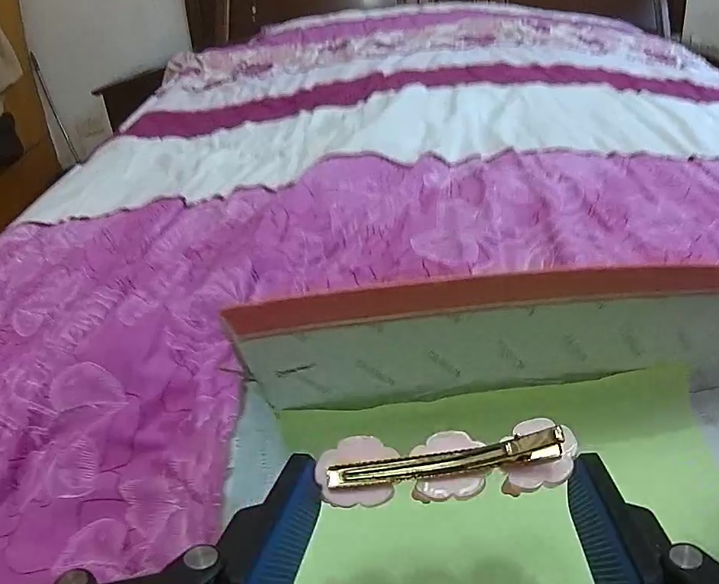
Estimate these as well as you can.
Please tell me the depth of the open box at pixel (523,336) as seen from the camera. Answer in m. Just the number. 0.163
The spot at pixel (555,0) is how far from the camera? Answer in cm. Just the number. 139.4
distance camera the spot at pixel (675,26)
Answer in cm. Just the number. 142.3
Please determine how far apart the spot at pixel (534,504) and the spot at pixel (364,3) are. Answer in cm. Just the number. 174.3
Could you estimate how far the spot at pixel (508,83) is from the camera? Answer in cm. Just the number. 65.1
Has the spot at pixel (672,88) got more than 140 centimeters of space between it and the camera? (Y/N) N
